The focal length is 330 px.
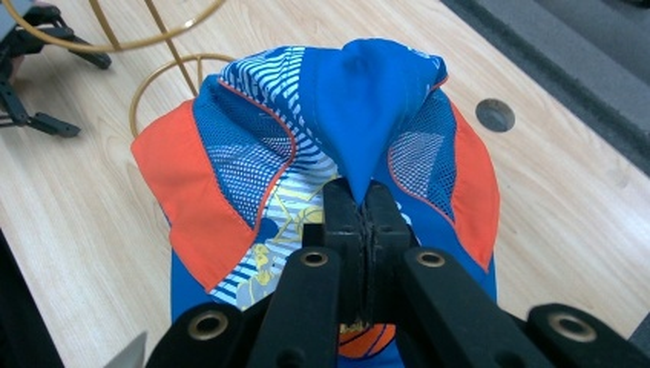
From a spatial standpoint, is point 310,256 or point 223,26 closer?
point 310,256

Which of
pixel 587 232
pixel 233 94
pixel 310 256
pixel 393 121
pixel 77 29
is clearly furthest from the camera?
pixel 77 29

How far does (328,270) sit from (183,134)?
12.1 cm

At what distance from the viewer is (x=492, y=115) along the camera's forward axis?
413 mm

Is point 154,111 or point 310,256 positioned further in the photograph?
point 154,111

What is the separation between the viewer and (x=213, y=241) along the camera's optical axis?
0.135 meters

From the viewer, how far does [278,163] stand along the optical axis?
138 mm

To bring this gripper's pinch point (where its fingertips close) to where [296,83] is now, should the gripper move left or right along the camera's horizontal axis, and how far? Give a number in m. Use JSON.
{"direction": "left", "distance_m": 0.019}

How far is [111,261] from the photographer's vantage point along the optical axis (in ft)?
1.041

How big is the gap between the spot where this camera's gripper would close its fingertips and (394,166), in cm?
3.6

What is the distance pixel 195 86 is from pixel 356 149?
1.142ft

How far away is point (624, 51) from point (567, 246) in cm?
143.3

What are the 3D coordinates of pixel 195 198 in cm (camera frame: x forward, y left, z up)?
(14.4, 5.6, -0.6)

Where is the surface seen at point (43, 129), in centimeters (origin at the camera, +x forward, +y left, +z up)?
(33.9, 28.8, 5.5)

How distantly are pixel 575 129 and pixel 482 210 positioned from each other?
1.233ft

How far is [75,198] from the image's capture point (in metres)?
0.339

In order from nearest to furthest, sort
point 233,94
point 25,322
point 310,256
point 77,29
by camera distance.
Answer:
point 310,256, point 233,94, point 25,322, point 77,29

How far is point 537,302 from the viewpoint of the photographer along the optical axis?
0.329 metres

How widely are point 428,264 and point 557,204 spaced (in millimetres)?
385

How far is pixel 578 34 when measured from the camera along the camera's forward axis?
1.312 meters

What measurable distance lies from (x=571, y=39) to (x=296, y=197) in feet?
5.353

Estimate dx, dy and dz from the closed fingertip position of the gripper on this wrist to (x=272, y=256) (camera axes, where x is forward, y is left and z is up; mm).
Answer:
(8, 28, -20)

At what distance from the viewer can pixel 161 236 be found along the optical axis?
12.99 inches

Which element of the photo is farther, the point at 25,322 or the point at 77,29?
the point at 77,29

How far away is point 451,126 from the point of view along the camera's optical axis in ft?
0.516

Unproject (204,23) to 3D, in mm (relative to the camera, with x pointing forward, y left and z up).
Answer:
(438, 158, 211)

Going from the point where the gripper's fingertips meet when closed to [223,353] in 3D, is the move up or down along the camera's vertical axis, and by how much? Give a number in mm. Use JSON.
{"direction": "down", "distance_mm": 19}
